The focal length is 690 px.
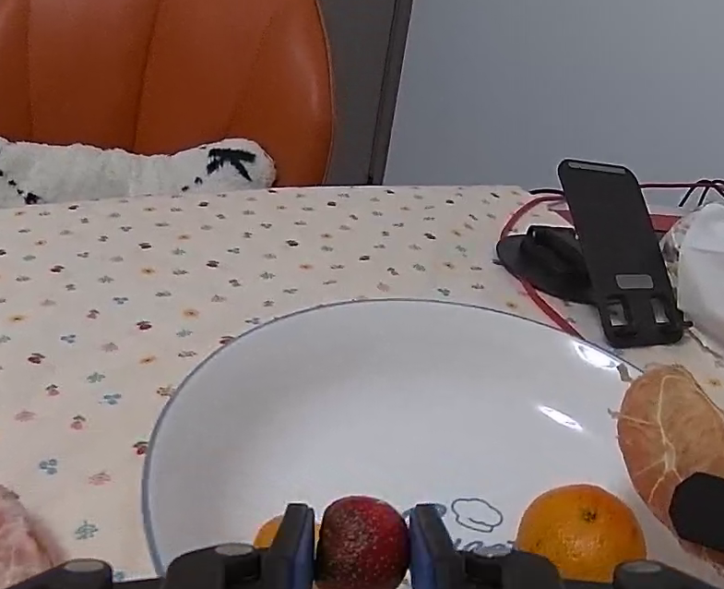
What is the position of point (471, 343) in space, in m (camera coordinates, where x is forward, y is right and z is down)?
(0.286, 0.046, 0.020)

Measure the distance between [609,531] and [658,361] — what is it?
19.3 centimetres

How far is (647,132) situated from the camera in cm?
103.4

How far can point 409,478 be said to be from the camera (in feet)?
0.80

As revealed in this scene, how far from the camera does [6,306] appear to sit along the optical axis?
318 millimetres

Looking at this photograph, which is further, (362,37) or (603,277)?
(362,37)

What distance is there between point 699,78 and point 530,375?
2.813 feet

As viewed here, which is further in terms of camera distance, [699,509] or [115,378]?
[115,378]

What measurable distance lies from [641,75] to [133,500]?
1064 millimetres

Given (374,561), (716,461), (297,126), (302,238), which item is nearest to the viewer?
(374,561)

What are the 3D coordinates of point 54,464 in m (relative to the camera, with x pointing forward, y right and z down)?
(0.231, -0.114, 0.061)

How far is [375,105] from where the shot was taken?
1821mm

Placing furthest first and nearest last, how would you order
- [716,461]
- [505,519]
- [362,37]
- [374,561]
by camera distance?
1. [362,37]
2. [505,519]
3. [716,461]
4. [374,561]

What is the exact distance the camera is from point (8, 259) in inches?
14.18

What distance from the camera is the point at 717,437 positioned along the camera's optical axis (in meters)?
0.18

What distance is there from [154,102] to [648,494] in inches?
27.48

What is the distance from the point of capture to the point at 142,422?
0.849 ft

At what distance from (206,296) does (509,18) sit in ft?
3.95

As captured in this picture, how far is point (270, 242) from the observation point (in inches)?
16.40

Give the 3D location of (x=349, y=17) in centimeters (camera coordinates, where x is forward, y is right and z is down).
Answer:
(166.1, -3.4, -71.1)

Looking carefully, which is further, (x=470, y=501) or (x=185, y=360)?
(x=185, y=360)

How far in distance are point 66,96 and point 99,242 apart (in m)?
0.42

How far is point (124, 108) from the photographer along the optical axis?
74.0 centimetres
